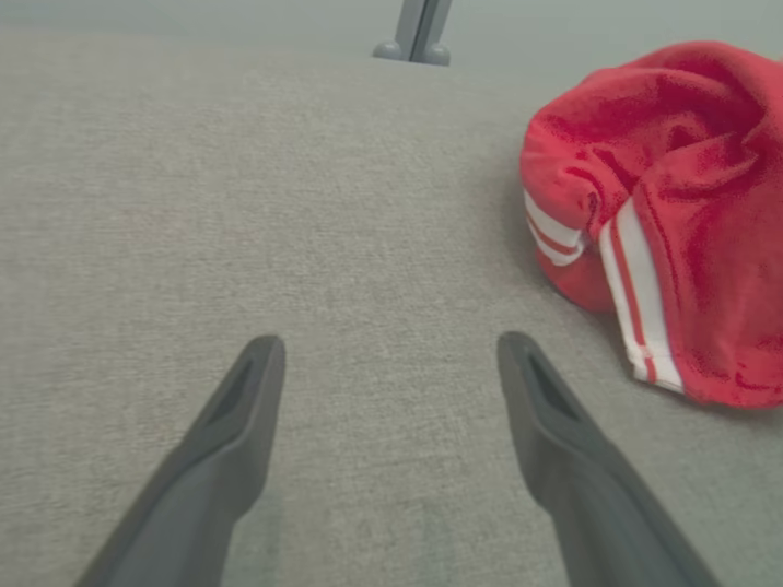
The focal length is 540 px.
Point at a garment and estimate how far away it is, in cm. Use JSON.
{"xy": [727, 223], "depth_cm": 18.6}
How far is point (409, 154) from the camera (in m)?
0.277
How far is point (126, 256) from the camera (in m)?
0.188
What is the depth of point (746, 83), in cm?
18.7
